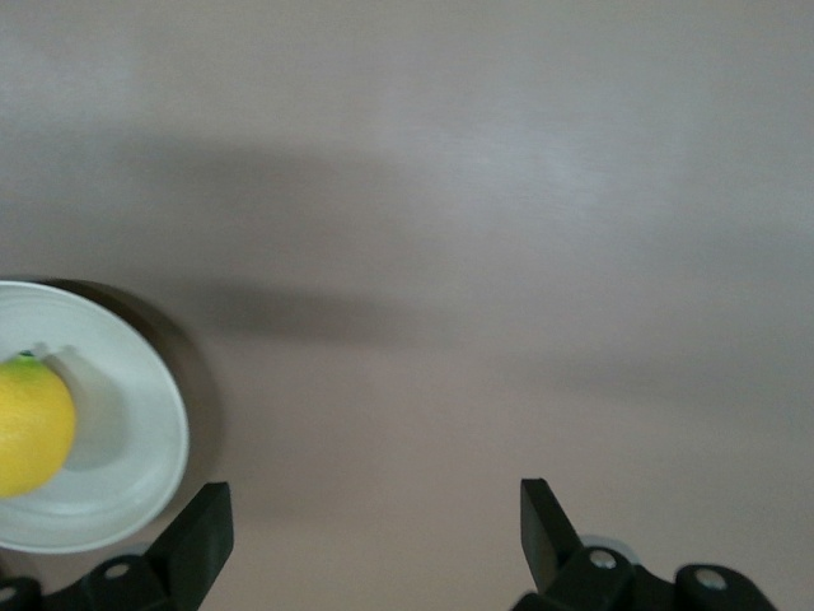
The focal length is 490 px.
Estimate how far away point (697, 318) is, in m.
0.347
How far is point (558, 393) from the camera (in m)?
0.358
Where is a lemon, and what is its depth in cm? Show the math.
Pixel: (28, 427)
Opposite edges: (38, 360), (38, 488)
Size in the image = 488 - 360 = 128 px
Real size ≈ 7.9 cm
Depth = focal length * real size / size in the image = 490 * 7.9 / 128 = 30.2 cm
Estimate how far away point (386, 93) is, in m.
0.297
